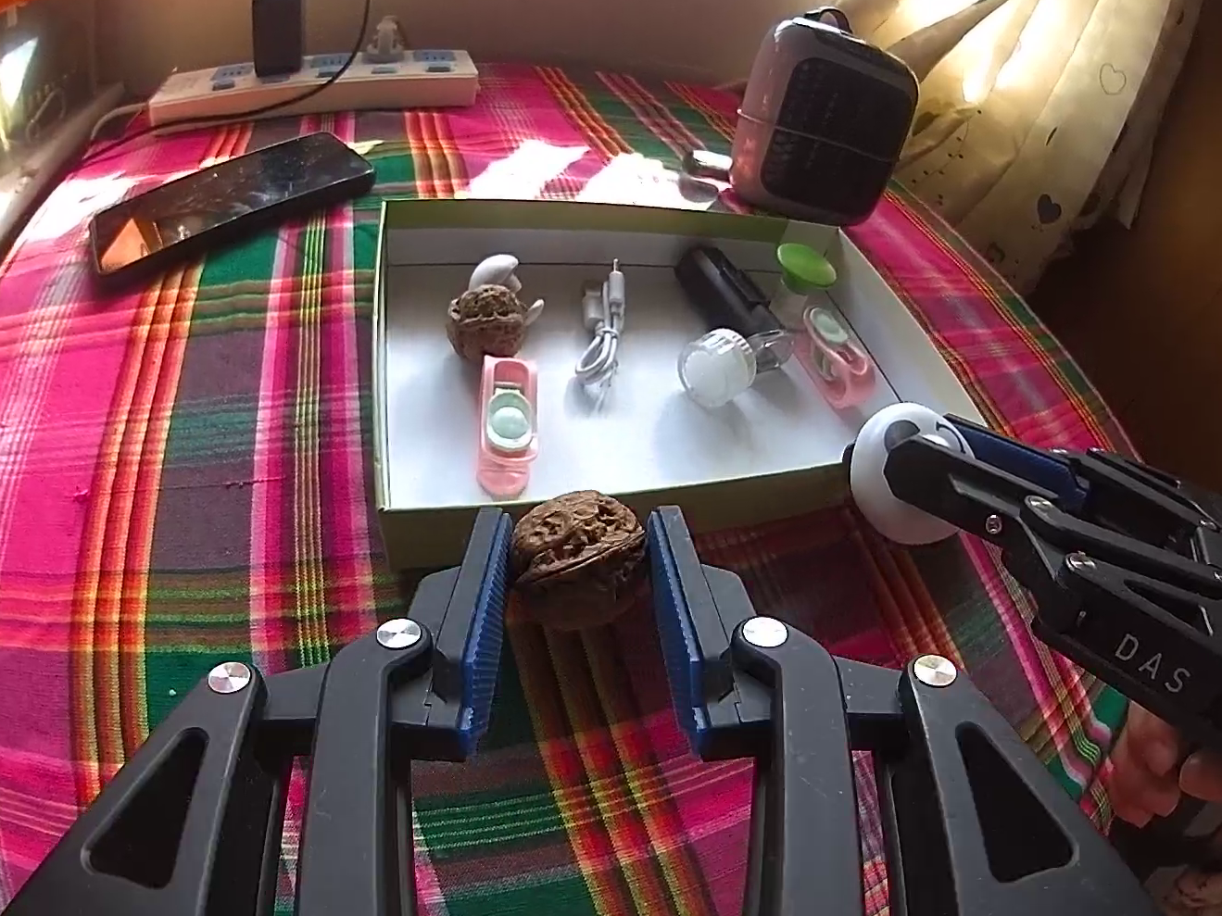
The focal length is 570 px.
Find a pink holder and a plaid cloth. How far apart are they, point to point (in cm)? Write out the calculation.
Pink holder: at (508, 382), depth: about 19.1 cm
Plaid cloth: at (142, 491), depth: about 15.0 cm
Gap in the image plane: about 13.0 cm
Depth gap = 19.1 - 15.0 = 4.1 cm
Straight-line distance = sqrt(gap in the image plane^2 + depth gap^2) = sqrt(13.0^2 + 4.1^2) = 13.6 cm
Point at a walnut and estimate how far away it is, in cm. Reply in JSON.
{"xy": [579, 549], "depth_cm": 10.7}
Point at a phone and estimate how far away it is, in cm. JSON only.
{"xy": [219, 202], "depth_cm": 24.3}
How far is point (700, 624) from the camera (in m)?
0.08
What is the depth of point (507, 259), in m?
0.22
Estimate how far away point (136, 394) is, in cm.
17.4
